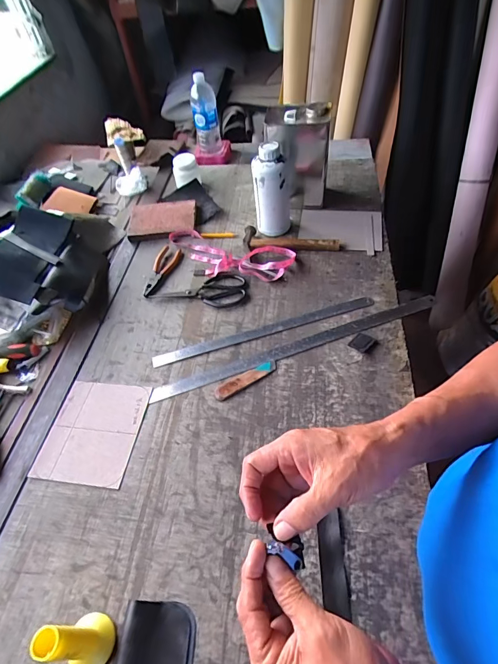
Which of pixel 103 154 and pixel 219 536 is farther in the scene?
pixel 103 154

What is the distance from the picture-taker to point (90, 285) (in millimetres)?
911

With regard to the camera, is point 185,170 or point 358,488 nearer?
point 358,488

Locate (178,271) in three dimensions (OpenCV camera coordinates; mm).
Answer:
(-180, -155, 950)

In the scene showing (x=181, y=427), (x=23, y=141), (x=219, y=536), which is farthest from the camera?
(x=23, y=141)

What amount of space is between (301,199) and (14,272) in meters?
0.764

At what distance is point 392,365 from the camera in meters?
0.711

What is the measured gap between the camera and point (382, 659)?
0.239 m

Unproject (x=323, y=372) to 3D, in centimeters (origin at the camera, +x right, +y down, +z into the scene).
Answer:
(14.4, 7.8, 72.0)

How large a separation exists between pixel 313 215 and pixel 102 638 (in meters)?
0.998

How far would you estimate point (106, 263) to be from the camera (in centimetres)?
99.2

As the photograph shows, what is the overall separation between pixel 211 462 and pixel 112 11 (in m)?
2.185

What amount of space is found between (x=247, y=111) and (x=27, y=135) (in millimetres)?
1091

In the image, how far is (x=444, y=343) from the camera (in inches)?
64.98

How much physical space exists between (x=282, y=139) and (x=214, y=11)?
1.365 metres

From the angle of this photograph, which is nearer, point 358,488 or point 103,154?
point 358,488

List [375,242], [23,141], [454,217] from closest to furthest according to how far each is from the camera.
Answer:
[375,242], [23,141], [454,217]

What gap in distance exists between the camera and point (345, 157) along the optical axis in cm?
125.4

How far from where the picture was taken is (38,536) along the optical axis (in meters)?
0.580

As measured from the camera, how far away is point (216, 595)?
1.673 ft

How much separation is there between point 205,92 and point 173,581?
1.300 metres

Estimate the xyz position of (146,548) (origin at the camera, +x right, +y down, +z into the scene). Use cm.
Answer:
(-15.3, 32.3, 55.5)

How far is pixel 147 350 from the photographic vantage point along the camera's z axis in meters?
0.801
